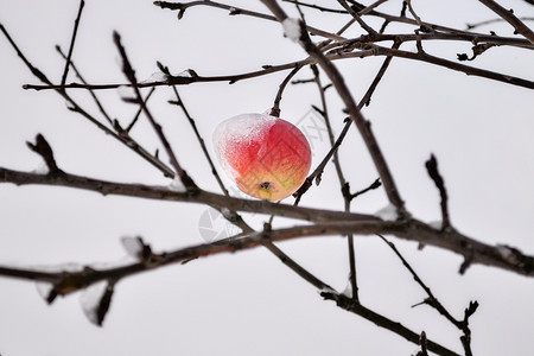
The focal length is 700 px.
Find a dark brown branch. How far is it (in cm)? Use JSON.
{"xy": [350, 112], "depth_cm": 47.9}
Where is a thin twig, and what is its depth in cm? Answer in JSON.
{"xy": [150, 116], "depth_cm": 46.8}
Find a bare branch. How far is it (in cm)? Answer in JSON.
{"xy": [440, 188], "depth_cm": 48.4}
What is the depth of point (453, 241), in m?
0.468
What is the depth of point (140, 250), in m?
0.416
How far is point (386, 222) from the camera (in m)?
0.466
